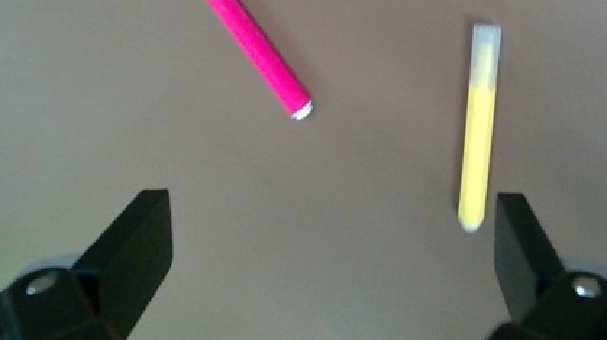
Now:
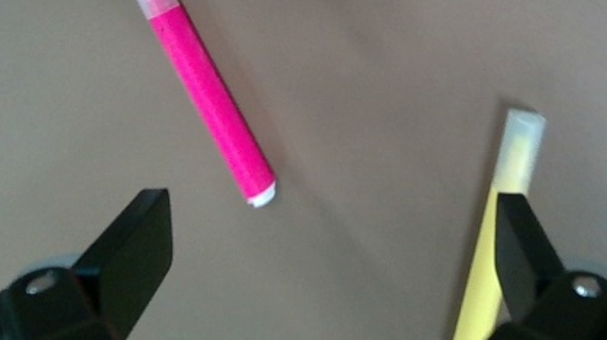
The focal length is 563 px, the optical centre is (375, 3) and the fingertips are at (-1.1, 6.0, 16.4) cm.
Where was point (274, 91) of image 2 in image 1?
[300, 33]
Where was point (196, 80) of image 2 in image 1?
[242, 32]
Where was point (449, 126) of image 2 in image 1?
[432, 42]
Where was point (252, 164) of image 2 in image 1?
[292, 89]
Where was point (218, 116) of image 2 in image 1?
[262, 57]
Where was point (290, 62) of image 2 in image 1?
[308, 9]
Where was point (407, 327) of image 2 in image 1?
[423, 197]
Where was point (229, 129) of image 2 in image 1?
[272, 66]
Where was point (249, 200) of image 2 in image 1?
[293, 115]
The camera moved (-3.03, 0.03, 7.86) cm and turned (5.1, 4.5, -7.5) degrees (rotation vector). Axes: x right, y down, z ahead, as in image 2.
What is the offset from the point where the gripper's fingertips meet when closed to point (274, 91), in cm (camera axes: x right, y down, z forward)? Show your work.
Match in image 1: (300, 33)
Lens distortion: small
With the camera's turn undone = (300, 33) rotated by (-5.1, -4.5, 7.5) degrees = (247, 71)
Disparity in x = 247 − 274 = -27 px
Pixels from centre = 247 − 375 = -128 px
Depth = (focal length × move right − pixels from centre × move ahead) ÷ disparity = (563 × (-3.03) − (-128) × 7.86) ÷ (-27) = (-1705.89 − (-1006.08)) ÷ (-27) = -699.81 ÷ (-27) = 25.9 cm
Right of the camera = (x − centre x) × depth ÷ focal length = (274 − 375) × 25.9 ÷ 563 = -4.6 cm
Down from the camera = (y − centre y) × depth ÷ focal length = (91 − 3) × 25.9 ÷ 563 = 4.0 cm
From the fingertips = (right, down, depth) − fingertips = (-4.6, 4.0, 25.9) − (-1.1, 6.0, 16.4) = (-3.5, -2.0, 9.5) cm
Between the fingers? no
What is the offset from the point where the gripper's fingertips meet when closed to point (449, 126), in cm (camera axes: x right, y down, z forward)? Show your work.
Match in image 1: (432, 42)
Lens distortion: small
With the camera's turn undone = (432, 42) rotated by (-5.1, -4.5, 7.5) degrees = (379, 97)
Disparity in x = 379 − 449 = -70 px
Pixels from centre = 379 − 375 = 4 px
Depth = (focal length × move right − pixels from centre × move ahead) ÷ disparity = (563 × (-3.03) − 4 × 7.86) ÷ (-70) = (-1705.89 − 31.44) ÷ (-70) = -1737.33 ÷ (-70) = 24.8 cm
Right of the camera = (x − centre x) × depth ÷ focal length = (449 − 375) × 24.8 ÷ 563 = 3.3 cm
Down from the camera = (y − centre y) × depth ÷ focal length = (126 − 3) × 24.8 ÷ 563 = 5.4 cm
From the fingertips = (right, down, depth) − fingertips = (3.3, 5.4, 24.8) − (-1.1, 6.0, 16.4) = (4.4, -0.6, 8.4) cm
Between the fingers? no
